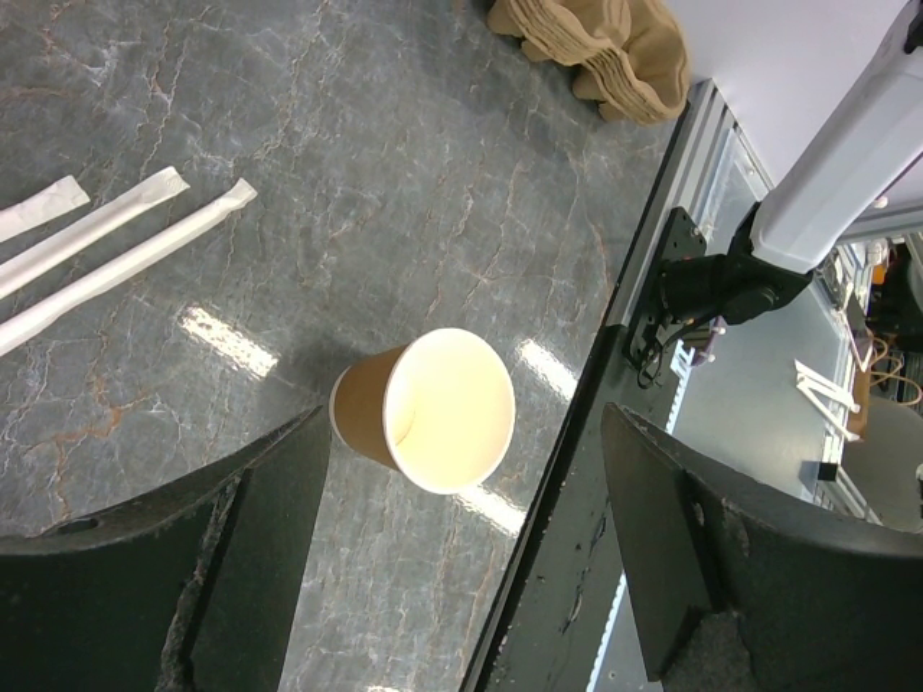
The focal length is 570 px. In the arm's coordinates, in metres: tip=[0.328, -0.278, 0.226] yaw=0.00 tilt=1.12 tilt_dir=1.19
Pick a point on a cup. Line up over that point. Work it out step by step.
Cup: at (433, 402)
Going straight down, the gripper lands at: (237, 415)
Error right in the picture ≈ 0.119 m
Error up in the picture ≈ 0.008 m
Picture right, in the arm's axes = (cos(yaw), sin(yaw)) = (cos(0.00), sin(0.00)) = (1.000, 0.000)
Picture up, in the arm's axes = (-sin(yaw), cos(yaw)) = (0.000, 1.000)
Move = error right × picture right + error up × picture up = 0.119 × (1.000, 0.000) + 0.008 × (0.000, 1.000) = (0.119, 0.008) m
Target = tip + move = (0.328, -0.278) + (0.119, 0.008) = (0.447, -0.270) m
Length of the move = √(0.119² + 0.008²) = 0.119 m
Lined up before the move (within 0.02 m)? 0.119 ≥ 0.02, so no
